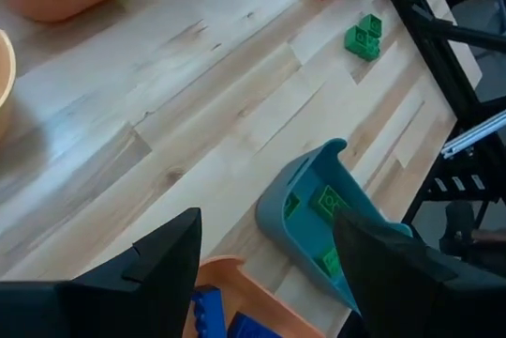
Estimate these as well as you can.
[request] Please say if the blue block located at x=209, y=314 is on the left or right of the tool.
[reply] The answer is left.
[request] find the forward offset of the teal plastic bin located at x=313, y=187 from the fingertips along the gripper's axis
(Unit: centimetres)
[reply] It's 30 cm.
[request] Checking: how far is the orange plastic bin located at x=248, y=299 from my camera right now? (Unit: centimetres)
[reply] 34 cm or so.
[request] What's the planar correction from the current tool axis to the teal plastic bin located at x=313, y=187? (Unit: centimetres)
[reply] In the end effector's frame, pointing the fingers straight at the teal plastic bin located at x=313, y=187 calls for a shift of 10 cm right and 11 cm down.
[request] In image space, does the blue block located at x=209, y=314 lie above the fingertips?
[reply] No.
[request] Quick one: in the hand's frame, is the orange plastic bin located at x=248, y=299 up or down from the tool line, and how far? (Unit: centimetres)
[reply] The orange plastic bin located at x=248, y=299 is 20 cm down.
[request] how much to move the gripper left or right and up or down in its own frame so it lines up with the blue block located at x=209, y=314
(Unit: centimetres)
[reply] The sideways and vertical offset from the gripper's axis to the blue block located at x=209, y=314 is 4 cm left and 18 cm down.
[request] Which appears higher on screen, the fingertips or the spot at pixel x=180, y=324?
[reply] In the picture, the fingertips appear higher than the spot at pixel x=180, y=324.
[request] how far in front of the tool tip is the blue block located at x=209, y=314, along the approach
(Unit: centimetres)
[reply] 14 cm.
